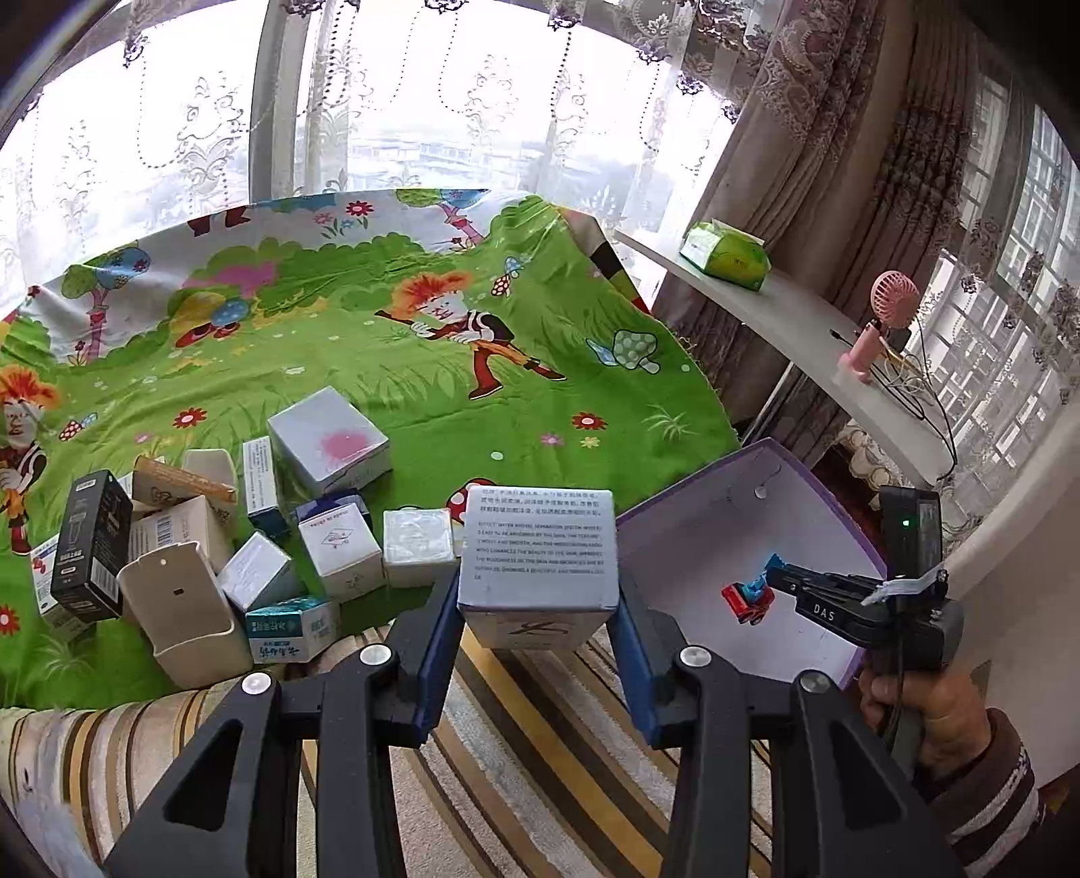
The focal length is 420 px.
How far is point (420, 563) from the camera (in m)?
0.24
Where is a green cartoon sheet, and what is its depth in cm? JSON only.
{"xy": [459, 315], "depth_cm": 50.6}
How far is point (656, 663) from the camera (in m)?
0.08
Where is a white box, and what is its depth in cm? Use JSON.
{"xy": [538, 562], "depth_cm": 10.1}
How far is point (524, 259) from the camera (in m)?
0.52
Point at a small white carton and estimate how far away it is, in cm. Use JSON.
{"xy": [256, 577], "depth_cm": 19.4}
